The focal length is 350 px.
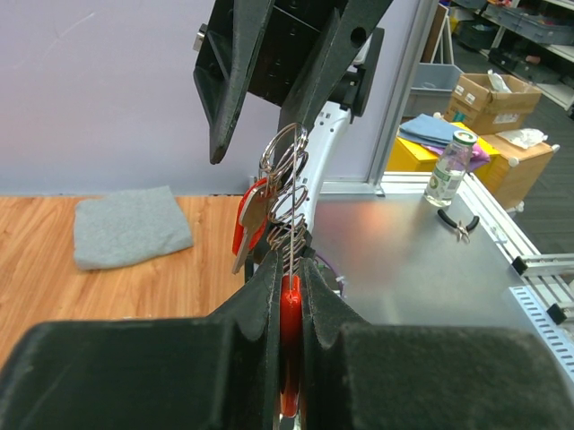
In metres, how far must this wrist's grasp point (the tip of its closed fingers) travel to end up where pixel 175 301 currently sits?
0.463

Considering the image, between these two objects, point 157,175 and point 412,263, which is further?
point 157,175

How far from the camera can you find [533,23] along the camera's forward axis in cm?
347.6

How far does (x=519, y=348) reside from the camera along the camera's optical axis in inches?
1.32

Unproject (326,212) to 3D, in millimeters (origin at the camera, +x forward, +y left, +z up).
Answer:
(759, -74, 12)

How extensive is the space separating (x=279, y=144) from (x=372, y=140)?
654 millimetres

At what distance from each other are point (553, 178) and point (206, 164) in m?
2.632

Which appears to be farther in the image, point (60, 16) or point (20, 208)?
point (20, 208)

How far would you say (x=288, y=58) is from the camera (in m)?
0.197

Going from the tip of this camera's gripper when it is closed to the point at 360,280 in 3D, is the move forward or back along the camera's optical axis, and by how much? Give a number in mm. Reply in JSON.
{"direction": "forward", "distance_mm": 478}

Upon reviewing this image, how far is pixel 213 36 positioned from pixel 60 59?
0.580 metres

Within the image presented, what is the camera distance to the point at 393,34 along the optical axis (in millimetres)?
640

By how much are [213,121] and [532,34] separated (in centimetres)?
453.7

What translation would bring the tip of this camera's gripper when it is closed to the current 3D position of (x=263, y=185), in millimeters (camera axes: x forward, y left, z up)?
(14, 13, 33)

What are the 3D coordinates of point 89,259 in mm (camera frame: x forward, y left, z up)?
(573, 336, -68)

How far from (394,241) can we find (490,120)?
1.126 meters

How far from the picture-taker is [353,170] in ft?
2.739

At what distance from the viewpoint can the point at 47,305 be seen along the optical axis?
528 mm

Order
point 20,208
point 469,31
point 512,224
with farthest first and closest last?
point 469,31 > point 512,224 > point 20,208

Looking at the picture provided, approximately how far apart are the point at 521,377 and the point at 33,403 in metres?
0.043

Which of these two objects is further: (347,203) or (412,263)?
(347,203)

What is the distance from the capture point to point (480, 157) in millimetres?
1227

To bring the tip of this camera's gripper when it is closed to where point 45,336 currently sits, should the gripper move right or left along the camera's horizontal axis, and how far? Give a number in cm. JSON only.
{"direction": "left", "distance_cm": 2.4}

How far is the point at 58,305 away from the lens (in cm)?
53.2

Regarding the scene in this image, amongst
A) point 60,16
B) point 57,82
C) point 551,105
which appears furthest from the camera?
point 551,105

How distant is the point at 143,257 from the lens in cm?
60.0

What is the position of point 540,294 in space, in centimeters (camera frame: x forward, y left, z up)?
(64.0, -45.8, -14.1)
